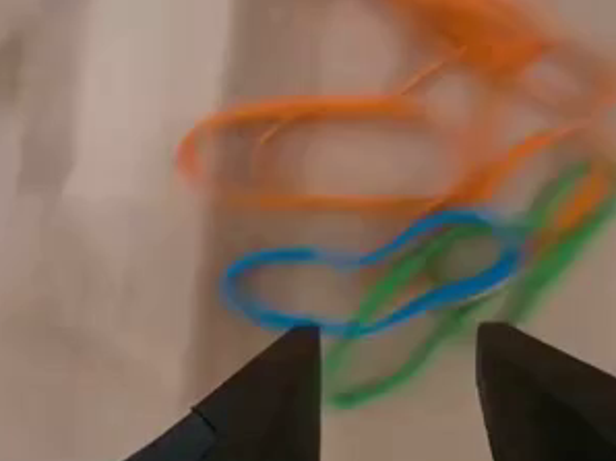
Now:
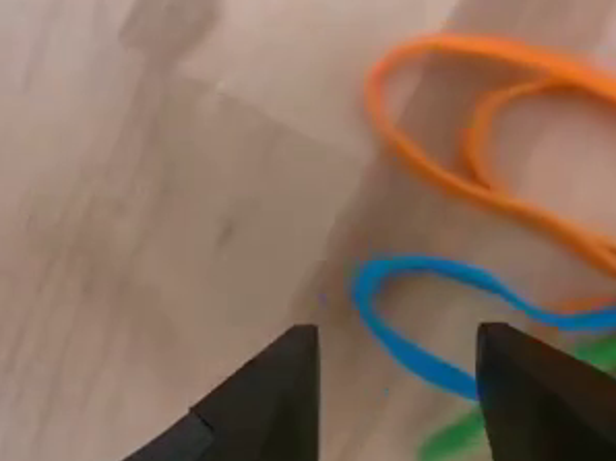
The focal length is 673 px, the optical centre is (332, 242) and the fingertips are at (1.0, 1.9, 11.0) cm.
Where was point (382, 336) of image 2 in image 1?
[253, 314]
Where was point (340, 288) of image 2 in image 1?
[215, 293]
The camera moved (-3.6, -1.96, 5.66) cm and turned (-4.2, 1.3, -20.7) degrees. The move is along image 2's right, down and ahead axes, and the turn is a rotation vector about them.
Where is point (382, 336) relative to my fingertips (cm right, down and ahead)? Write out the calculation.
Match in image 1: (253, 314)
Lens distortion: small
Corrected for the turn = (253, 314) rotated by (4.2, -1.3, 20.7) degrees = (227, 230)
Shift in x = 227 - 382 = -155 px
Pixels from centre = 227 - 332 = -105 px
Depth = (focal length × move right - pixels from centre × move ahead) / shift = (673 × (-3.6) - (-105) × 5.66) / (-155) = (-2422.8 - (-594.3)) / (-155) = -1828.5 / (-155) = 11.8 cm
Right of the camera = (x - centre x) × depth / focal length = (382 - 332) × 11.8 / 673 = 0.9 cm
Down from the camera = (y - centre y) × depth / focal length = (336 - 242) × 11.8 / 673 = 1.6 cm
Offset = (right, down, depth) - fingertips = (0.9, 1.6, 11.8) - (1.0, 1.9, 11.0) = (-0.1, -0.3, 0.8) cm
Between the fingers? maybe
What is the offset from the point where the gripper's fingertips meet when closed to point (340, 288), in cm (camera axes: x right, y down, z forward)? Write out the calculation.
Match in image 1: (215, 293)
Lens distortion: small
Corrected for the turn = (215, 293) rotated by (4.2, -1.3, 20.7) degrees = (198, 197)
Shift in x = 198 - 340 = -142 px
Pixels from centre = 198 - 332 = -134 px
Depth = (focal length × move right - pixels from centre × move ahead) / shift = (673 × (-3.6) - (-134) × 5.66) / (-142) = (-2422.8 - (-758.44)) / (-142) = -1664.36 / (-142) = 11.7 cm
Right of the camera = (x - centre x) × depth / focal length = (340 - 332) × 11.7 / 673 = 0.1 cm
Down from the camera = (y - centre y) × depth / focal length = (288 - 242) × 11.7 / 673 = 0.8 cm
Offset = (right, down, depth) - fingertips = (0.1, 0.8, 11.7) - (1.0, 1.9, 11.0) = (-0.9, -1.1, 0.7) cm
Between the fingers? maybe
